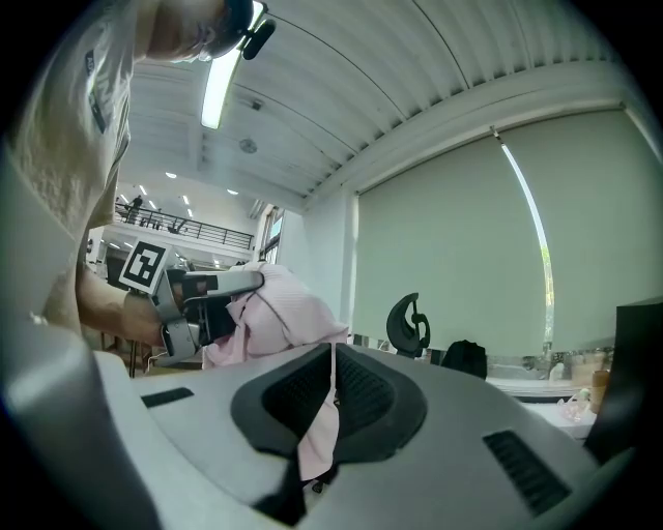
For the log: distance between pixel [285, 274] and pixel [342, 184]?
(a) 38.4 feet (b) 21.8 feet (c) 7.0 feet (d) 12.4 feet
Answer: c
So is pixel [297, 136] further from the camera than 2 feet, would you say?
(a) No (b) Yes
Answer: b
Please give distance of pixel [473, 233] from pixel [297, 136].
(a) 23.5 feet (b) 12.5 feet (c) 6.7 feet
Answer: c
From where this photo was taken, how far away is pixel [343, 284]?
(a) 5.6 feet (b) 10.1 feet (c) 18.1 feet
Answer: a
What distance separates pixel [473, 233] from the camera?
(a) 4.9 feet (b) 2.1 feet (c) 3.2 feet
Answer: c
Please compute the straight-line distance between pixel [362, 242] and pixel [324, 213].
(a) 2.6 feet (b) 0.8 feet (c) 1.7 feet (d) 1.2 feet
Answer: a
